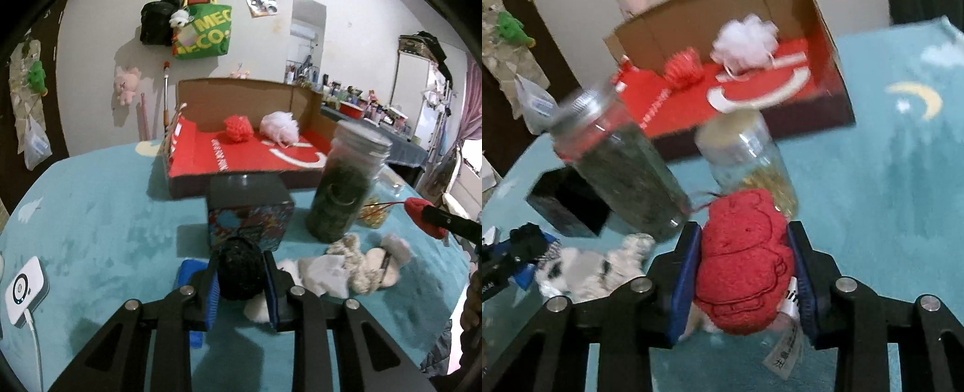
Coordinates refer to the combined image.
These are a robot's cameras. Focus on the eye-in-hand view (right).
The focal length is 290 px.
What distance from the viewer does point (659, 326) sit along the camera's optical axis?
0.07 metres

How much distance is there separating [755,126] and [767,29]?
29.2 centimetres

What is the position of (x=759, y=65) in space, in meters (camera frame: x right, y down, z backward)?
(0.049, -0.178, -0.365)

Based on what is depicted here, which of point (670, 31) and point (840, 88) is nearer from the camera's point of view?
point (840, 88)

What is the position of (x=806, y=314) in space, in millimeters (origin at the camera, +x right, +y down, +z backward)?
(24, 36, -78)

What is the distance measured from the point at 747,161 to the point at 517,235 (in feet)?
0.77

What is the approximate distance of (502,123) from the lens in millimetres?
1085

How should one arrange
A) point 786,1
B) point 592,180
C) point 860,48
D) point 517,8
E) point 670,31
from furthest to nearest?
point 517,8, point 670,31, point 786,1, point 860,48, point 592,180

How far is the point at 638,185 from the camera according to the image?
0.634 feet

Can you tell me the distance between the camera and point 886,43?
0.999 ft

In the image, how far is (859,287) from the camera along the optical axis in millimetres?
75

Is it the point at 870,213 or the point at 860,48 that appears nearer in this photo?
the point at 870,213

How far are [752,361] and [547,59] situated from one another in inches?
71.87

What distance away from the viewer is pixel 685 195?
0.23 meters

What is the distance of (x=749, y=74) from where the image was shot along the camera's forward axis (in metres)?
0.37

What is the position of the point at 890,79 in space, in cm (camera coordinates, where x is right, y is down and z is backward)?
(17.8, -11.8, -24.8)

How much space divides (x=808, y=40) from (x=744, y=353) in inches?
16.63

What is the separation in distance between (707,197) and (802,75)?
0.643 ft

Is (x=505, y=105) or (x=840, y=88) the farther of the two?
(x=505, y=105)

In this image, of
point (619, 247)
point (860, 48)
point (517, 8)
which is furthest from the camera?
point (517, 8)

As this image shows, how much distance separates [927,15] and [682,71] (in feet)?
2.73

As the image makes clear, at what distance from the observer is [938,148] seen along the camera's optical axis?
170 mm

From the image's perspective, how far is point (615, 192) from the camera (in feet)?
0.62
